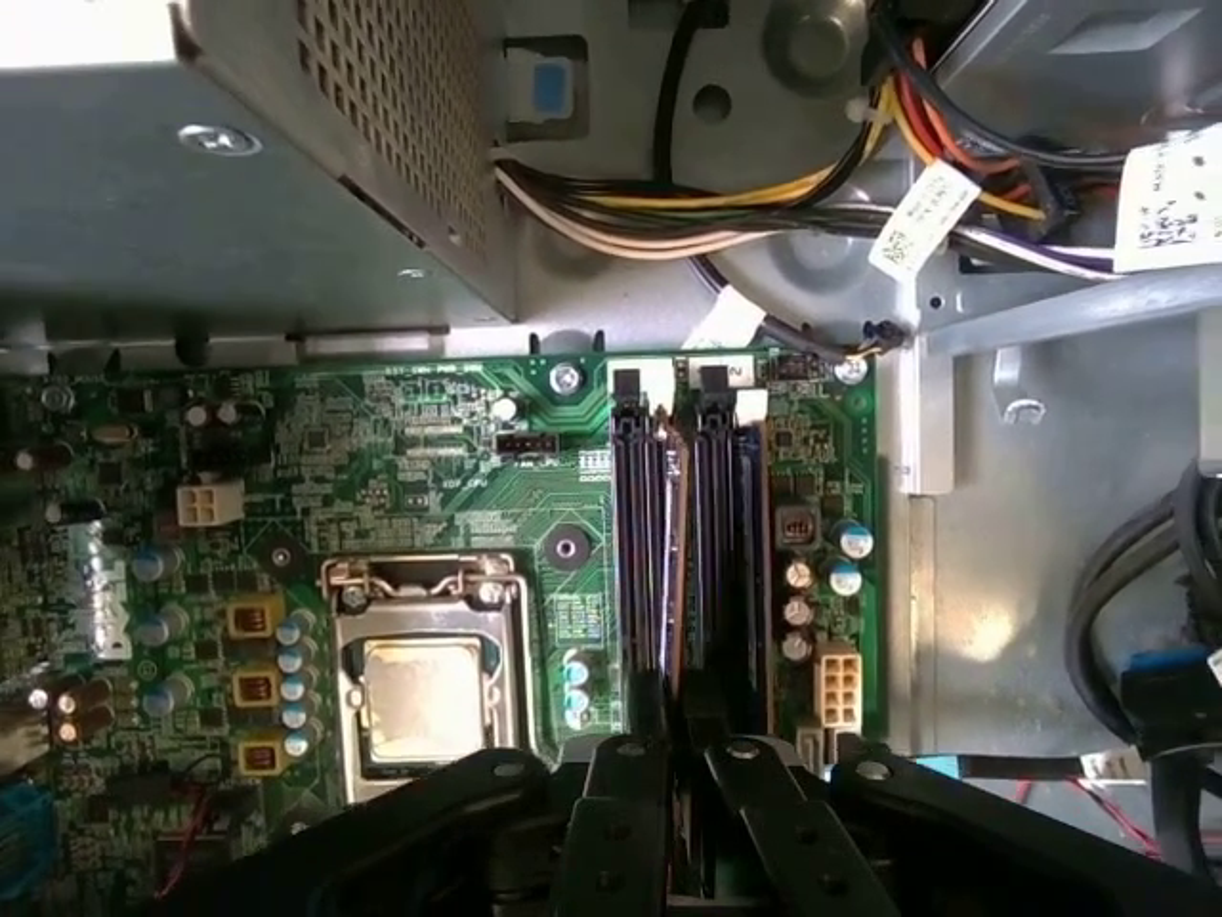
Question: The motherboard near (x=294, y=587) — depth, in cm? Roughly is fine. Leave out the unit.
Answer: 20

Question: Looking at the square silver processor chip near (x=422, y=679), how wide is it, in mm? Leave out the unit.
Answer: 31

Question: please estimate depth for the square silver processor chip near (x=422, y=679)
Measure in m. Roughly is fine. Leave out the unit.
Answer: 0.19

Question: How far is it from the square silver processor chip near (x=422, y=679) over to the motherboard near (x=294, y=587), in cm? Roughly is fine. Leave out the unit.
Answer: 4

